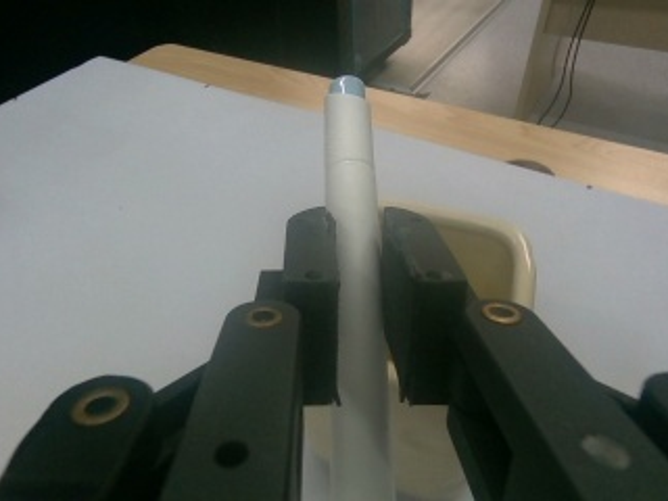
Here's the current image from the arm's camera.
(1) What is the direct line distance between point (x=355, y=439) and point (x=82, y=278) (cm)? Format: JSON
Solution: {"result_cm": 29.7}
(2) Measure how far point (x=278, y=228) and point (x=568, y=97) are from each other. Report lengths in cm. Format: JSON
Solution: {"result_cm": 160.4}
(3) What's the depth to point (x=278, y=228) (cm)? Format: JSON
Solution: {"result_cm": 34.1}
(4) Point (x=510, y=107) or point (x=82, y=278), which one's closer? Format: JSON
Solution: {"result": "point (x=82, y=278)"}
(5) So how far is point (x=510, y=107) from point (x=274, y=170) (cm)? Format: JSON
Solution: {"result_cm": 145.9}
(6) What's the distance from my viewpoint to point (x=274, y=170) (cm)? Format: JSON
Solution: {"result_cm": 39.2}
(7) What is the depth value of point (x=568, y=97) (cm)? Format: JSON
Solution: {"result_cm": 159.2}
